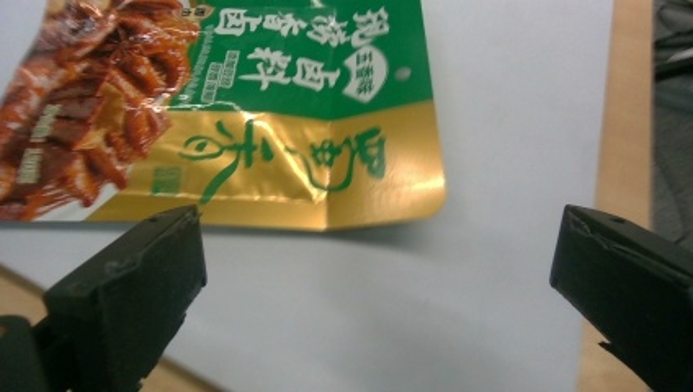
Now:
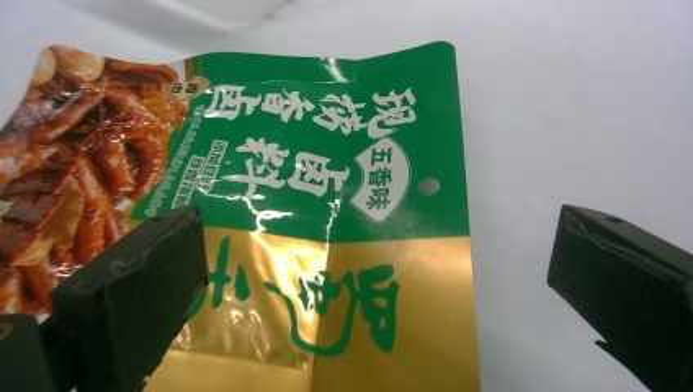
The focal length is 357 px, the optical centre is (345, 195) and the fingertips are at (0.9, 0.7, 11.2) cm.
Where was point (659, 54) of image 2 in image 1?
out of view
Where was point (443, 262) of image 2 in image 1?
[415, 120]
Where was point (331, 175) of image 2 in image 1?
[325, 75]
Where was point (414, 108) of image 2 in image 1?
[387, 22]
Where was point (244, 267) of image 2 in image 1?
[266, 138]
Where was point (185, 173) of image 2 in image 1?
[208, 75]
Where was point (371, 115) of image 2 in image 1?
[353, 30]
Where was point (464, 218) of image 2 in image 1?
[429, 91]
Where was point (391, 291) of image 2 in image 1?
[380, 143]
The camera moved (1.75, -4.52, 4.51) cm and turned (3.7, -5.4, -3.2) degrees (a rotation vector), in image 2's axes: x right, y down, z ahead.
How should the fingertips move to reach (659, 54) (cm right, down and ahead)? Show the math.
Match in image 1: out of view, so can't triangulate
Estimated depth ≈ 20.7 cm
Right of the camera ≈ 18.4 cm
Down from the camera ≈ -8.3 cm
Offset = (right, down, depth) - fingertips = (18.4, -8.3, 20.7) - (0.9, 0.7, 11.2) = (17.5, -9.0, 9.5) cm
Would the fingertips close on that exact spot? no
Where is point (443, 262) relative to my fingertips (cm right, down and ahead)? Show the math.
Match in image 1: (415, 120)
Lens distortion: small
With the camera's turn undone = (415, 120) rotated by (-3.7, 5.4, 3.2) degrees = (453, 147)
Parallax in y = 147 - 262 = -115 px
Pixels from centre = 147 - 195 = -48 px
Depth = (focal length · move down - pixels from centre · move ahead) / parallax = (357 · (-4.52) - (-48) · 4.51) / (-115) = (-1613.64 - (-216.48)) / (-115) = -1397.16 / (-115) = 12.1 cm
Right of the camera = (x - centre x) · depth / focal length = (443 - 345) · 12.1 / 357 = 3.3 cm
Down from the camera = (y - centre y) · depth / focal length = (262 - 195) · 12.1 / 357 = 2.3 cm
Offset = (right, down, depth) - fingertips = (3.3, 2.3, 12.1) - (0.9, 0.7, 11.2) = (2.4, 1.6, 0.9) cm
Would the fingertips close on that exact spot? maybe
